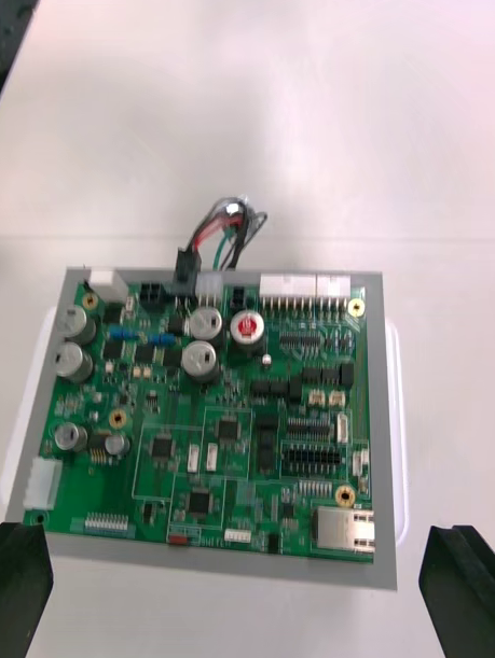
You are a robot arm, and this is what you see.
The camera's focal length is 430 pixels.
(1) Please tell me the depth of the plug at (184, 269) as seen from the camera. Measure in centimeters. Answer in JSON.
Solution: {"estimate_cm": 24.1}
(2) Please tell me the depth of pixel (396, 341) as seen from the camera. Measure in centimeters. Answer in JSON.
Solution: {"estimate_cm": 37.1}
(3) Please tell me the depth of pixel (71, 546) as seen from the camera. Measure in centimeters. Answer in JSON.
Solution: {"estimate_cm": 20.6}
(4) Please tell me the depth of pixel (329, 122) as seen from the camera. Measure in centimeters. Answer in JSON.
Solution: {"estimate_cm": 48.9}
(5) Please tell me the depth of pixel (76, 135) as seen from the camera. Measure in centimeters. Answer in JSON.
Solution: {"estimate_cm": 51.5}
